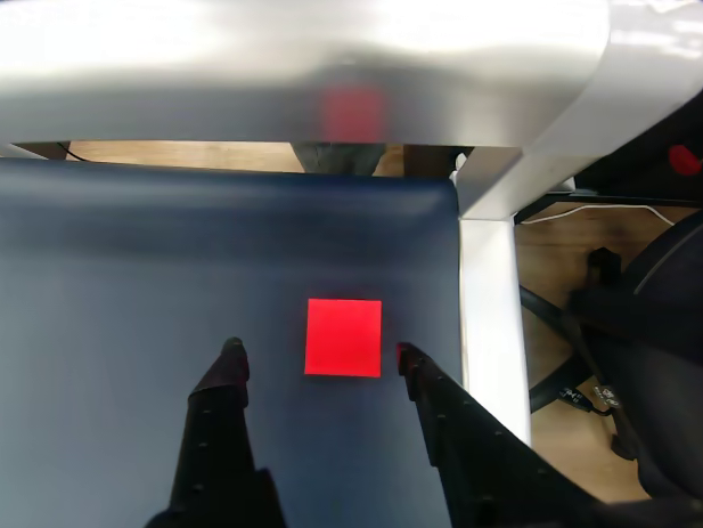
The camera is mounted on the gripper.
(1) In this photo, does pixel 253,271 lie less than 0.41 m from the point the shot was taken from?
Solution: yes
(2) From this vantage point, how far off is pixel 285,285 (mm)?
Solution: Approximately 220 mm.
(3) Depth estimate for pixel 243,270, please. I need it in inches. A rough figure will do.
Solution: That's 9 in.
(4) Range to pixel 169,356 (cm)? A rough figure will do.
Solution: 21 cm.
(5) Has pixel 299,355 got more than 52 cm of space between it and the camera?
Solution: no
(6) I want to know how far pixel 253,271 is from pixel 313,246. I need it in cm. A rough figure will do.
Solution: About 3 cm, straight-line.
